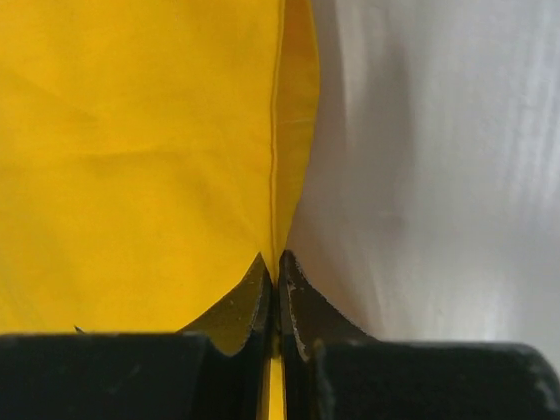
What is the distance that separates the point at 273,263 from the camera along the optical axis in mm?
124

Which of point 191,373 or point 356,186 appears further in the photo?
point 356,186

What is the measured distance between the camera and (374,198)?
5.64 inches

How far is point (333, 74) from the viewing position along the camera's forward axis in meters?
0.13

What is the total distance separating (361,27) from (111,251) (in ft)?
0.54

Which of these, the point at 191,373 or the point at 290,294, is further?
the point at 290,294

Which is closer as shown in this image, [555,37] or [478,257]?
[555,37]

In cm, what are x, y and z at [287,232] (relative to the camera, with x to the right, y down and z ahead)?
(0.3, 0.9, 16.3)

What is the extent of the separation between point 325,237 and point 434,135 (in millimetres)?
59

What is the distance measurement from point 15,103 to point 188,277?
0.385 ft

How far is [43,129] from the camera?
7.36 inches

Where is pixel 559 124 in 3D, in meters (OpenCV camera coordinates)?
(0.081, -0.025, 0.110)

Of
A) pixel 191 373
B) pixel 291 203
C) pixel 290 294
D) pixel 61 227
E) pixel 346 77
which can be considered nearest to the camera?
pixel 191 373

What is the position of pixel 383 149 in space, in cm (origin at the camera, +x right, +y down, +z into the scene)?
(3.6, -2.1, 13.3)

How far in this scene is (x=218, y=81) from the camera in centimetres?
14.0

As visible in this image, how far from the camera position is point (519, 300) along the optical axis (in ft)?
0.46

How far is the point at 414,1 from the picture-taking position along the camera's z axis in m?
0.11

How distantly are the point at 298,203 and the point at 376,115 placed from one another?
4.7 cm

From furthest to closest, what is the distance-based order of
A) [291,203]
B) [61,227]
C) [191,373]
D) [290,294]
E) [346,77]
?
[61,227], [291,203], [346,77], [290,294], [191,373]

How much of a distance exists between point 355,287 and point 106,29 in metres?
0.14

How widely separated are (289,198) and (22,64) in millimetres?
135

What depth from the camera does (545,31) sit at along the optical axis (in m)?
0.10

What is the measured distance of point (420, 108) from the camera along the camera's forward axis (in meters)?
0.12
